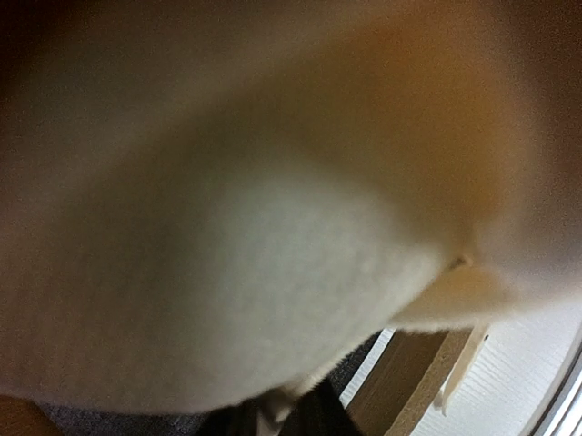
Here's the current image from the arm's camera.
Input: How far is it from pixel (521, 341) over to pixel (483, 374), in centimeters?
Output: about 4.1 centimeters
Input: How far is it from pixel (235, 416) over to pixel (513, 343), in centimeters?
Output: about 22.0 centimeters
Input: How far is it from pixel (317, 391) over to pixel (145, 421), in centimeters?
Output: about 9.7 centimeters
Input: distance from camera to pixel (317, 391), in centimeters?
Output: about 7.1 centimeters
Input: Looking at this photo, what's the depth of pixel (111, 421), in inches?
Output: about 4.2 inches
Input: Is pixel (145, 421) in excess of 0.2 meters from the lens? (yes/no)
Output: no
